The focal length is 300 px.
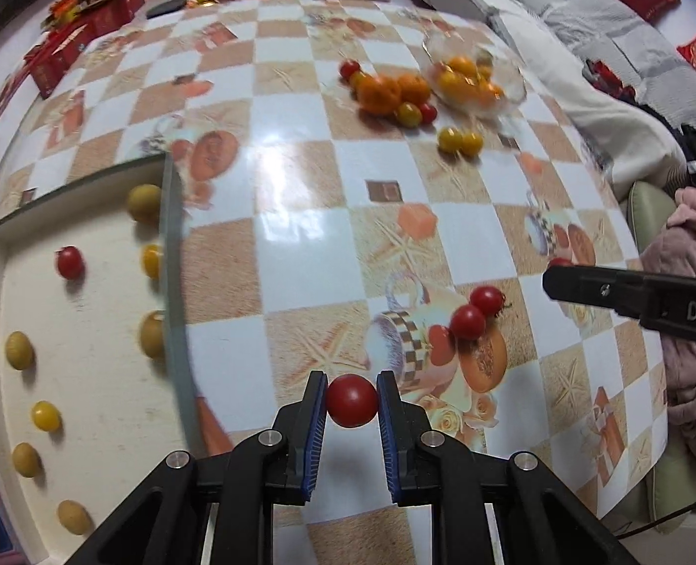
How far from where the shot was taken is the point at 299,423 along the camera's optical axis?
8.4 cm

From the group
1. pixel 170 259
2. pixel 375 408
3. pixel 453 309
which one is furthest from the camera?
pixel 453 309

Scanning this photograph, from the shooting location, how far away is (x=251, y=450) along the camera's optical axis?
0.069 metres

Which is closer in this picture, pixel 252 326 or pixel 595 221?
pixel 252 326

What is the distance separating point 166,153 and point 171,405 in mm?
157

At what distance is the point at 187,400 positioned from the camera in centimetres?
13.6

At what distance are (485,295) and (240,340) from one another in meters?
0.155

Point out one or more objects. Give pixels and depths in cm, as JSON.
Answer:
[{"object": "tray", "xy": [103, 359], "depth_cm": 14.2}, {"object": "small round red tomato", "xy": [353, 399], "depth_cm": 10.4}, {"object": "table", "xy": [300, 186], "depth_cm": 20.6}]

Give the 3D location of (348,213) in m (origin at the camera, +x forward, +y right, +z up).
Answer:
(0.205, 0.000, 0.047)

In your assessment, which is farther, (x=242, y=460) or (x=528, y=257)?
(x=528, y=257)

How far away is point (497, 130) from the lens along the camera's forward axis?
0.896 ft

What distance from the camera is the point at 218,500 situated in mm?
60

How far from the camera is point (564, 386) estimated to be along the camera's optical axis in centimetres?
19.2

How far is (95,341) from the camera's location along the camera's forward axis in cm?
14.4

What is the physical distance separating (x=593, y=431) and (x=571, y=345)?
8.8 centimetres

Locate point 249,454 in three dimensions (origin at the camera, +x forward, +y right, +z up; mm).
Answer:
(67, -26, -44)

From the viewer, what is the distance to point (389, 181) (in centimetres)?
22.0

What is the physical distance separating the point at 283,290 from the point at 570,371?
9.24 inches
